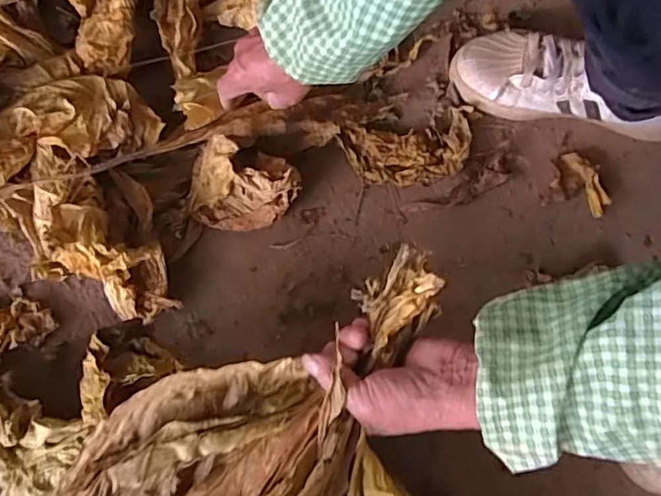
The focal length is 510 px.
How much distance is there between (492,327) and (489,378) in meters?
0.031

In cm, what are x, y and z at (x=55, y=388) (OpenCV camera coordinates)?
(-25.1, 12.8, 45.1)

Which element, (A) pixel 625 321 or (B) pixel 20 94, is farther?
(B) pixel 20 94

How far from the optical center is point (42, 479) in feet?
1.337

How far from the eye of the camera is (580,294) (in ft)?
1.028

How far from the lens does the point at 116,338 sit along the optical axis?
40.0 centimetres

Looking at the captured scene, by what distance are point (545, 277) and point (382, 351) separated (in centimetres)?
22.9

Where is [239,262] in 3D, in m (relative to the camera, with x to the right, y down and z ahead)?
(-0.091, 0.014, 0.504)

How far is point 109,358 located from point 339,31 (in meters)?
0.298

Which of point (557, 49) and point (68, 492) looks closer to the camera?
point (68, 492)

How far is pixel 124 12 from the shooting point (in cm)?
50.1

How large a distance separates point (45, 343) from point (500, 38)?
1.781 ft

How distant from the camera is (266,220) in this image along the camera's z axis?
487 millimetres

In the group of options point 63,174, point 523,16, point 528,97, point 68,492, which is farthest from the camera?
point 523,16

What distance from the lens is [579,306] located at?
302 mm

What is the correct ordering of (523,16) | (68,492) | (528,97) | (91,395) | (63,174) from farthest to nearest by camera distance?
(523,16) → (528,97) → (63,174) → (91,395) → (68,492)

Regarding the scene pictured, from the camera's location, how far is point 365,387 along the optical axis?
1.089ft

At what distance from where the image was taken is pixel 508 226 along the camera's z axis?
52.0 centimetres

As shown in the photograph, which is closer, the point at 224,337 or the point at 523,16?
the point at 224,337

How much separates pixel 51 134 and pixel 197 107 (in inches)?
5.57

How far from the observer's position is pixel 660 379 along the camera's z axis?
263 millimetres

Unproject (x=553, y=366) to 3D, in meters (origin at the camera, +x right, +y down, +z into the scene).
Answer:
(0.120, 0.064, 0.284)

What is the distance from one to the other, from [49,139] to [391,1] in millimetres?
342
